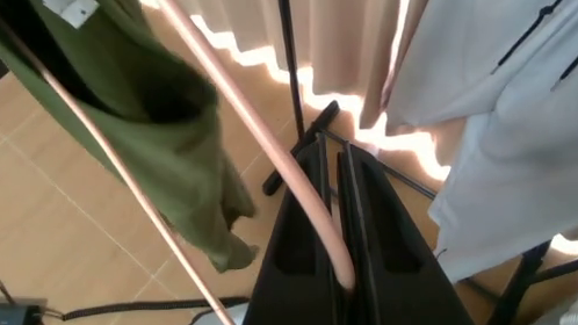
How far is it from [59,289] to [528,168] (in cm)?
126.2

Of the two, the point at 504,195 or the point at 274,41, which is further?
the point at 274,41

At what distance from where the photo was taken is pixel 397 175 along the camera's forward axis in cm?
119.8

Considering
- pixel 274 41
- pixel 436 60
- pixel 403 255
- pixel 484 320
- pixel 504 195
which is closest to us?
pixel 403 255

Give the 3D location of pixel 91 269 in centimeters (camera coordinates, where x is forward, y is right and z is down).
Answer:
(116.9, -59.8, 32.7)

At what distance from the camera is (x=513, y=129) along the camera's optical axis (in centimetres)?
49.9

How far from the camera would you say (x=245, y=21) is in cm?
134.6

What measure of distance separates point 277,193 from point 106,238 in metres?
0.552

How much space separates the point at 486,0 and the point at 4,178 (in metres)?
1.498

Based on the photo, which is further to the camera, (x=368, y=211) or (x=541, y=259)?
(x=541, y=259)

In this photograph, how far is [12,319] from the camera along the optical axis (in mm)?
1078

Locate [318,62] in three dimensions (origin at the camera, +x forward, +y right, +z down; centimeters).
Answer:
(117.3, 9.4, -30.6)

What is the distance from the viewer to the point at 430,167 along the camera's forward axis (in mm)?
1193

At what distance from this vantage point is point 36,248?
1214 mm

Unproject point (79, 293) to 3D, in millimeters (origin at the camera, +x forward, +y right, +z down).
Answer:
(1145, -621, 390)

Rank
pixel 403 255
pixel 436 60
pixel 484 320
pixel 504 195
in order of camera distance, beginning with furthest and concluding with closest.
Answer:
pixel 484 320
pixel 436 60
pixel 504 195
pixel 403 255

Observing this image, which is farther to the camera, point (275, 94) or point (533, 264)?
point (275, 94)

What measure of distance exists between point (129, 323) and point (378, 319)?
1203 millimetres

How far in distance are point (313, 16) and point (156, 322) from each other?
3.116 feet

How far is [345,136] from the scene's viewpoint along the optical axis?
1.294m

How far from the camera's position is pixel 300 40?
1239 mm

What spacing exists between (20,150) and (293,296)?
5.175 feet

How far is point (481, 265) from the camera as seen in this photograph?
0.630 m
